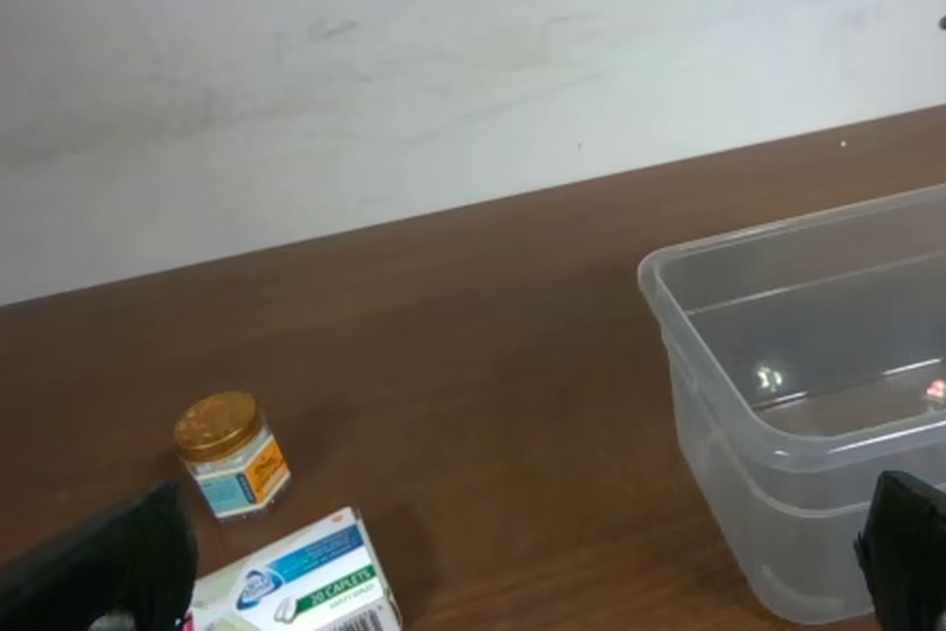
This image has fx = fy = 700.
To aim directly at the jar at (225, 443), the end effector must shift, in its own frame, down.
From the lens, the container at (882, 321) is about 33.7 cm away.
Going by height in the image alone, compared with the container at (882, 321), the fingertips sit lower.
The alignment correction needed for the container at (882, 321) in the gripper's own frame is 16.9 cm to the right and 10.0 cm down.
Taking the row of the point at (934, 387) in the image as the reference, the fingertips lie below it.
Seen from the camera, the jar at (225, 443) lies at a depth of 31.3 cm.
